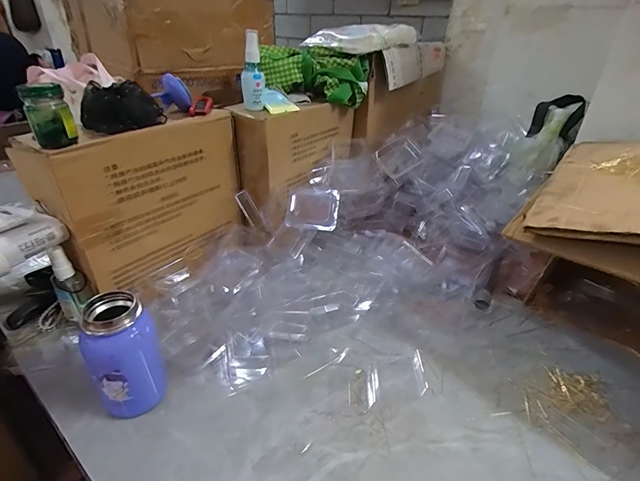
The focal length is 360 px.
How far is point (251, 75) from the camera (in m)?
0.579
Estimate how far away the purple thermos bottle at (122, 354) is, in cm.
40.5
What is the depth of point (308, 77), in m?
0.672
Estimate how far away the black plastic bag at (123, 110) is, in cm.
50.3
